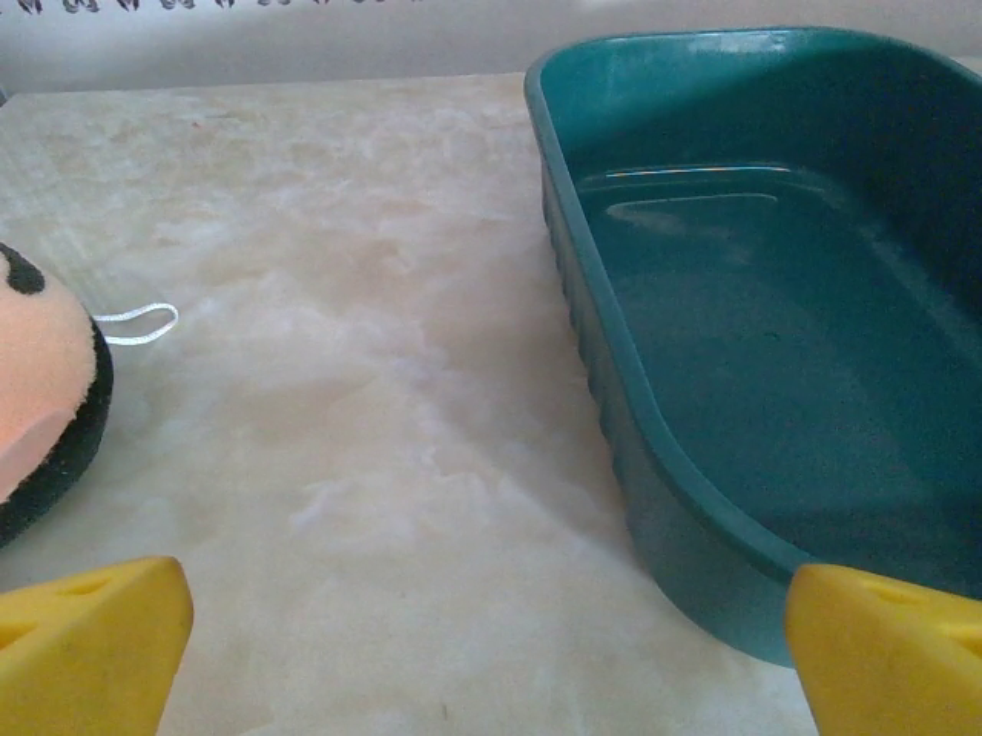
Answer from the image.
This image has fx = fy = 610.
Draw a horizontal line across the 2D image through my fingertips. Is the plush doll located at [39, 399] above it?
yes
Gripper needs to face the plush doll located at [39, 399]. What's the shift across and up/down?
left: 103 mm, then up: 6 mm
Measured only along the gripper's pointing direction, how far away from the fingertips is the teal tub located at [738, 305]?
150 mm
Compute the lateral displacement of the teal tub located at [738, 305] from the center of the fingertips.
right: 97 mm
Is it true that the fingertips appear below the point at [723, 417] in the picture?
yes
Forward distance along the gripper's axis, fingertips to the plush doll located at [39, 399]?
50 mm
